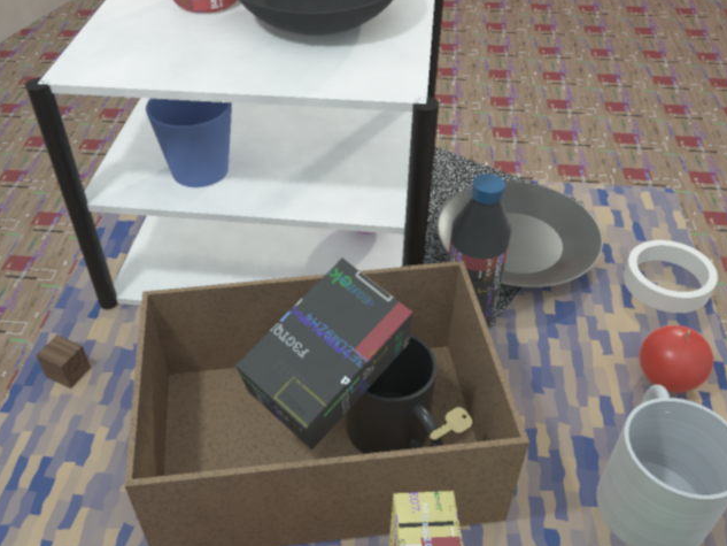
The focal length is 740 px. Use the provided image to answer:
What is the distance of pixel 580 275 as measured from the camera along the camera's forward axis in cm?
83.0

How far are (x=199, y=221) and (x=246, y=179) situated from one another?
183mm

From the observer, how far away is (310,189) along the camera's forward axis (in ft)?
2.436

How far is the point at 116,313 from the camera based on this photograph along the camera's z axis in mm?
813

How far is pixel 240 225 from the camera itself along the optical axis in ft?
2.973

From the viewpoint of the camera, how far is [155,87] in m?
0.624

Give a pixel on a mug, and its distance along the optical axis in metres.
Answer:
(397,415), 0.629 metres

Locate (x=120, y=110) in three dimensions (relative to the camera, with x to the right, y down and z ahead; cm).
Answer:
(-90.2, -60.1, 268.7)

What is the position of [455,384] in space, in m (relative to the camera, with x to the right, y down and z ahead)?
(0.091, 0.111, 0.744)

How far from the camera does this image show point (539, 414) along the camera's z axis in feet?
2.385

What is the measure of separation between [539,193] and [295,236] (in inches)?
12.25

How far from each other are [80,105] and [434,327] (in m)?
2.366

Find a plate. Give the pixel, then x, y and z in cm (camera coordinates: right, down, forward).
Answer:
(539,235), at (21.2, -4.6, 90.7)

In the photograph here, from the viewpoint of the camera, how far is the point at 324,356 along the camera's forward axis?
0.560 m

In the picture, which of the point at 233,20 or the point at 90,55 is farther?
the point at 233,20

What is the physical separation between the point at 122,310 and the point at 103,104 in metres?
2.142

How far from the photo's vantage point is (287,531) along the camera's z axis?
60.4cm

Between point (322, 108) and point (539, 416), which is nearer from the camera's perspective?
point (539, 416)

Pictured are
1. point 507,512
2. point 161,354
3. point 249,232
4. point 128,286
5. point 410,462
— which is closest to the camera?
point 410,462

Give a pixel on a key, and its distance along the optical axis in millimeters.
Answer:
(454,423), 617 millimeters
